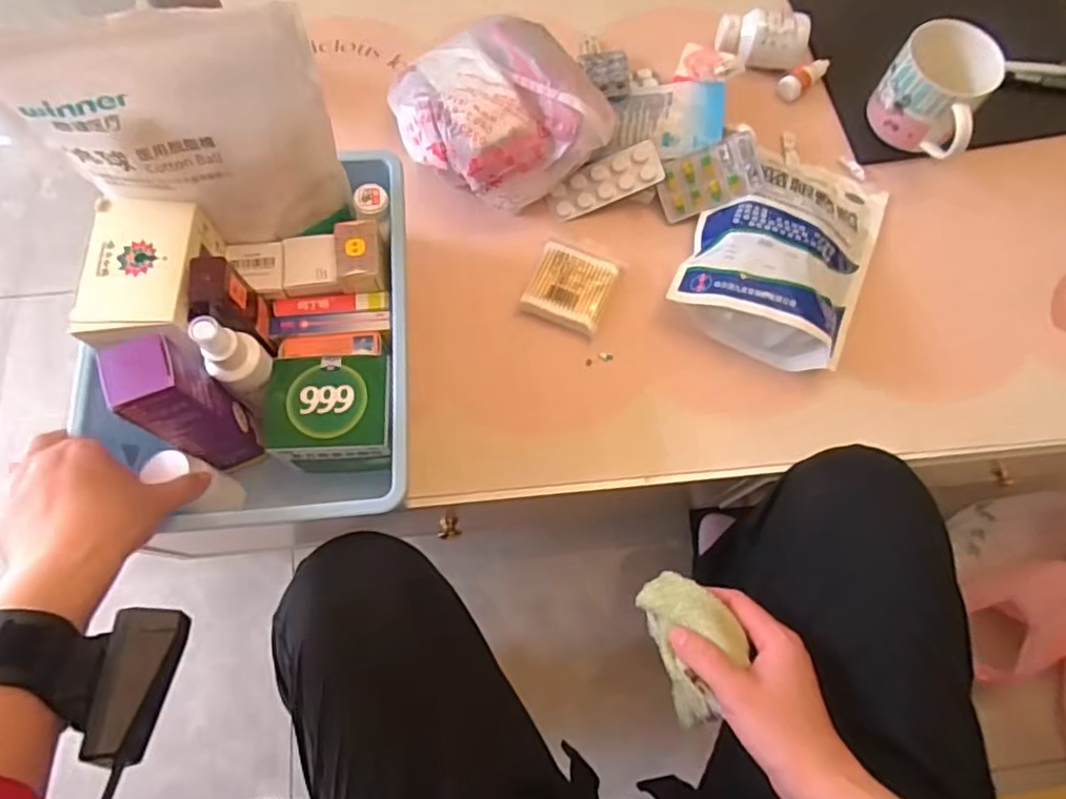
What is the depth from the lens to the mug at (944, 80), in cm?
66.7
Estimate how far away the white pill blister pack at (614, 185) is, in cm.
65.6
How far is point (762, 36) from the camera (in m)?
0.692
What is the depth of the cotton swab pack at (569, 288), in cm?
62.5
